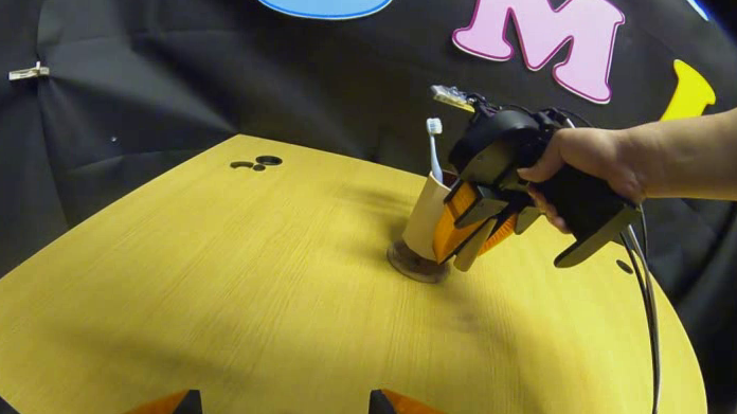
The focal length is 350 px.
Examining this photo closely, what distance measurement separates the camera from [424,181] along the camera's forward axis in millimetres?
768

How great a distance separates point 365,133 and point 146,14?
1.969 ft

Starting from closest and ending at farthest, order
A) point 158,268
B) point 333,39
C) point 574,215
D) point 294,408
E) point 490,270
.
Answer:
point 294,408 < point 574,215 < point 158,268 < point 490,270 < point 333,39

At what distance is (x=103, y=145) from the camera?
0.579 meters

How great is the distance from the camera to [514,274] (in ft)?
1.610

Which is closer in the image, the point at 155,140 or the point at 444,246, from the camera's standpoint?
the point at 444,246

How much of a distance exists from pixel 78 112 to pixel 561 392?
0.989m

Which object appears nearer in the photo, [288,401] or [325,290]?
[288,401]

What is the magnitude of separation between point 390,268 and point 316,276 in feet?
0.339

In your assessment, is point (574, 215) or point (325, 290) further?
point (325, 290)

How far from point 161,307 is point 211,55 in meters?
0.627

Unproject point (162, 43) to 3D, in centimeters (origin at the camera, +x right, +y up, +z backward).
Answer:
(-42.1, 43.9, -57.5)

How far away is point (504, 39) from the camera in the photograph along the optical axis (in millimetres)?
558

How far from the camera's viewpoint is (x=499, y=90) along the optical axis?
0.633 meters

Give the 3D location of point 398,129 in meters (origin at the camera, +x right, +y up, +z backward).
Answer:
(0.072, 0.194, -0.735)

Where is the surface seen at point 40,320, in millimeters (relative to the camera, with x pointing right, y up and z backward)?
(-309, -115, -192)

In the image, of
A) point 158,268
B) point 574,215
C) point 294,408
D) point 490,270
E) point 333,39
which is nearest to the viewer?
point 294,408

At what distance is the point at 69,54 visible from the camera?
0.438 metres

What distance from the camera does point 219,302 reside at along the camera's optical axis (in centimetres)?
30.0

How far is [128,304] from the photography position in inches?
10.08

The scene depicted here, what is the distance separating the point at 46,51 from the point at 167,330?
71.5 centimetres

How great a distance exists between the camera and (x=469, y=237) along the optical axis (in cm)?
35.6

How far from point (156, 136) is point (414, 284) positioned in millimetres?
674
